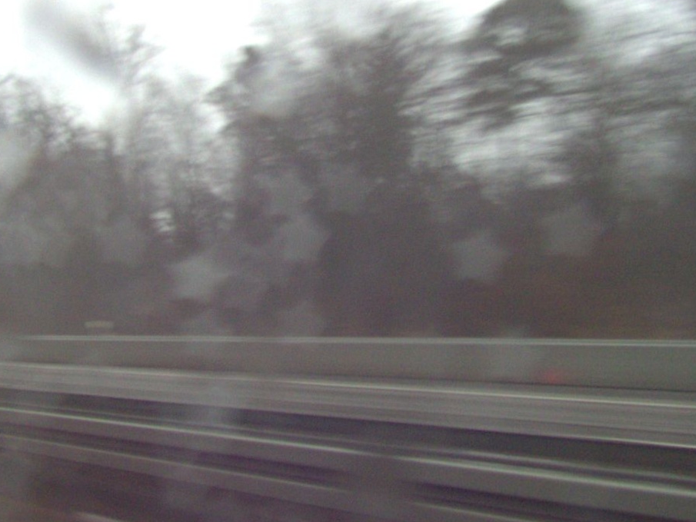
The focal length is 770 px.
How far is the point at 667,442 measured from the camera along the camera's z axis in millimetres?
3610

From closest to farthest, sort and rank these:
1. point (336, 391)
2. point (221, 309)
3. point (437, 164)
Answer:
point (336, 391), point (221, 309), point (437, 164)

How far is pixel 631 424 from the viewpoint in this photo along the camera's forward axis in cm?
340

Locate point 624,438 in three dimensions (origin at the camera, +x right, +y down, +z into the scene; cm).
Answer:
(125, 79, 366)

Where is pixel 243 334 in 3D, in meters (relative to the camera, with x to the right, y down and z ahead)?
(-0.64, 0.44, 4.64)

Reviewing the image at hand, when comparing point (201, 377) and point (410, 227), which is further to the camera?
point (410, 227)

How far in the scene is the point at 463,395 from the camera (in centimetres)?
365

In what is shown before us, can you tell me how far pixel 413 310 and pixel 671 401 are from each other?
3.82ft

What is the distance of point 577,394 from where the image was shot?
11.1 feet

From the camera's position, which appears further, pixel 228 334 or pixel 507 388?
pixel 228 334

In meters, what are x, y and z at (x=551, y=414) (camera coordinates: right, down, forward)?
(0.90, 0.67, 3.56)

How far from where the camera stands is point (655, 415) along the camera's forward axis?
11.1 feet

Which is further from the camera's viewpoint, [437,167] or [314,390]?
[437,167]

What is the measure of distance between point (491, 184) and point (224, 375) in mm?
33173

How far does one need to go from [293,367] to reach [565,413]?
143 cm

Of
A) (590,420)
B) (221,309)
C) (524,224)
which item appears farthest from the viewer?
(524,224)

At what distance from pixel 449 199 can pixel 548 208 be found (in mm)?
4954

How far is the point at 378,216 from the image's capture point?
36818 mm

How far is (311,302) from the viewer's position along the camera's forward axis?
4169mm

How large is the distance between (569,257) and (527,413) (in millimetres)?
29812

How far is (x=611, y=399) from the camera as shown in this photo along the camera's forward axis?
3310 mm

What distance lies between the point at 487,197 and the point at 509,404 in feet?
120

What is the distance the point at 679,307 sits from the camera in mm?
3113
